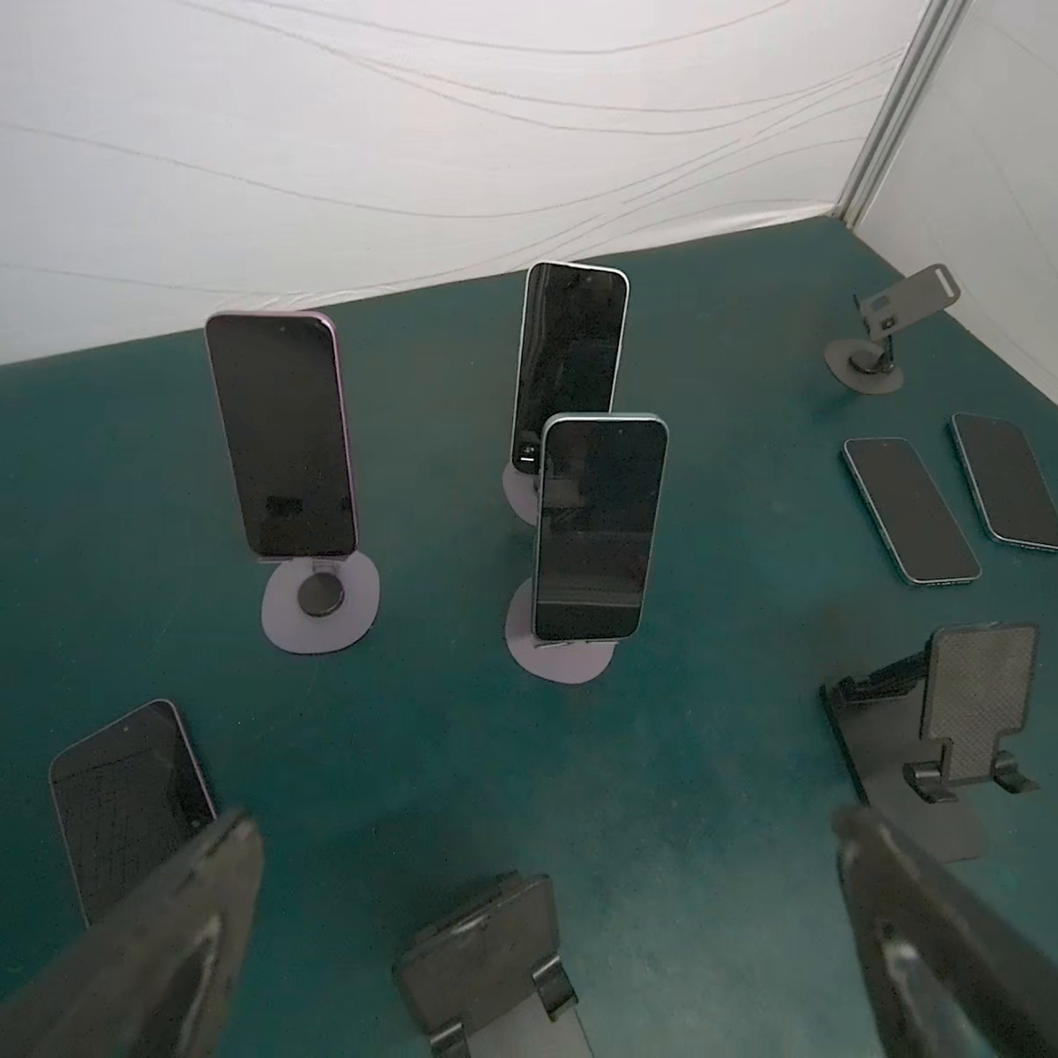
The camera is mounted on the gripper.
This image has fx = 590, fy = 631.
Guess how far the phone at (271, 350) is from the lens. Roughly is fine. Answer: About 0.33 meters.
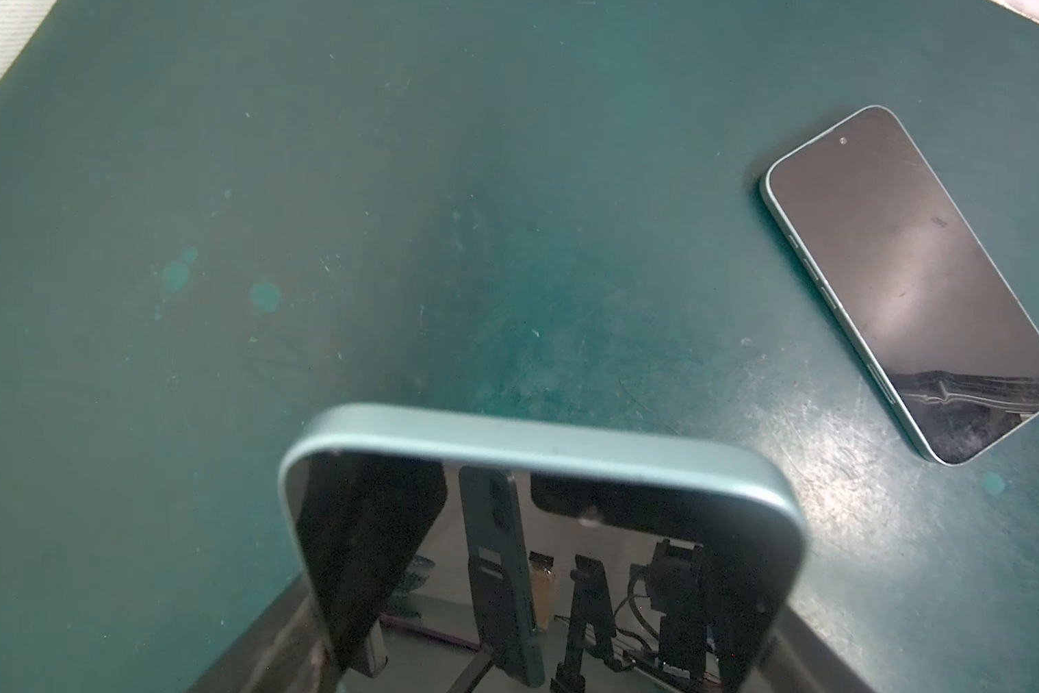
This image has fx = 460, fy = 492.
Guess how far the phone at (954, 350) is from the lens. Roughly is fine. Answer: About 0.21 meters.
